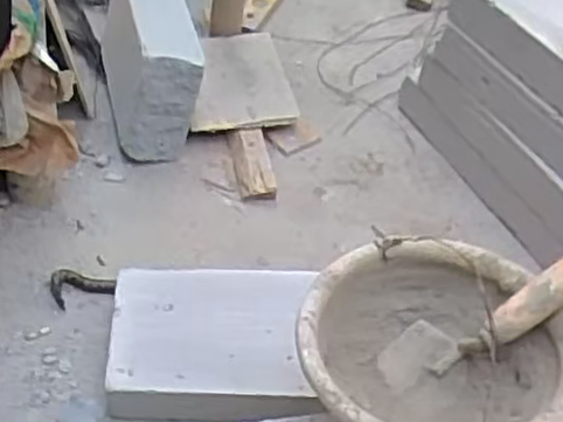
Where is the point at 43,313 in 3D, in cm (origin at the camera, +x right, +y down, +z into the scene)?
(-35.7, 15.5, 120.3)

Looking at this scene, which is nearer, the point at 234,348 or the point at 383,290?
the point at 383,290

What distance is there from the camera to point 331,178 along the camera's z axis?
4.754ft

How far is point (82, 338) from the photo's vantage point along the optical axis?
117.9cm

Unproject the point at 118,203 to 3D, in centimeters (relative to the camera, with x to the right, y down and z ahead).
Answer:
(-27.7, -1.2, 137.9)

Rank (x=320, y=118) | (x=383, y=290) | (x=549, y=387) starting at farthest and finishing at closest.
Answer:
(x=320, y=118)
(x=383, y=290)
(x=549, y=387)

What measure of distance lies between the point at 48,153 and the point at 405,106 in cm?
66.3

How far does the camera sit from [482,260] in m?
0.894

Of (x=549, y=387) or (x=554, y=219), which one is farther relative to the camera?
(x=554, y=219)

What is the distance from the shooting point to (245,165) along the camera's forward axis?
4.735ft

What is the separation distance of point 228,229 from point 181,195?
0.107 meters

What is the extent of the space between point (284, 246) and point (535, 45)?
47.6 centimetres

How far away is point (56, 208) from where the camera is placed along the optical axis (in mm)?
1348

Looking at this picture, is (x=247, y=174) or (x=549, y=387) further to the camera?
(x=247, y=174)

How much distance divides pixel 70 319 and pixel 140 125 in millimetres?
384

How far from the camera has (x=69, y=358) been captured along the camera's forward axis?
1.151 metres

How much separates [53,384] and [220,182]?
47.8 centimetres

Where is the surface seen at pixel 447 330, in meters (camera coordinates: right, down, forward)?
(0.172, 0.125, 0.891)

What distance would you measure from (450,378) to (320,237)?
1.768ft

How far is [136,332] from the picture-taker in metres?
1.093

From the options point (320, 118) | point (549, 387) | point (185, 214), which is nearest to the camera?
point (549, 387)

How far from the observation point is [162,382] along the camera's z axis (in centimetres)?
105.0

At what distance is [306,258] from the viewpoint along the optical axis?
134.0 cm
